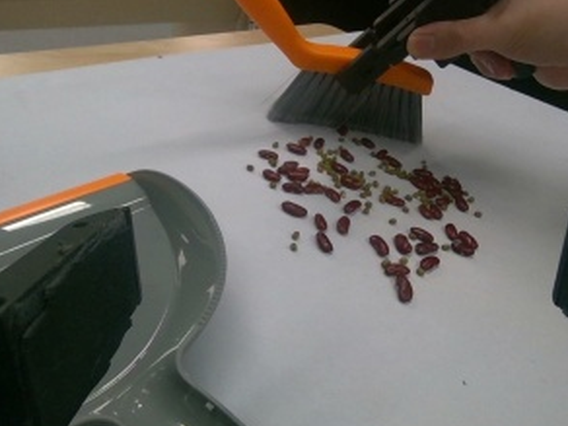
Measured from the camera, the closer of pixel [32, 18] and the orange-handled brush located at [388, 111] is the orange-handled brush located at [388, 111].
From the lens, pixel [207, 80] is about 42.3cm away.
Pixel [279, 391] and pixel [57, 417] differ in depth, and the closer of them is pixel [57, 417].
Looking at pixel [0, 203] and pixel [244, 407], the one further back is pixel [0, 203].
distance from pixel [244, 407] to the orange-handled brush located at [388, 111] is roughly 27.8cm
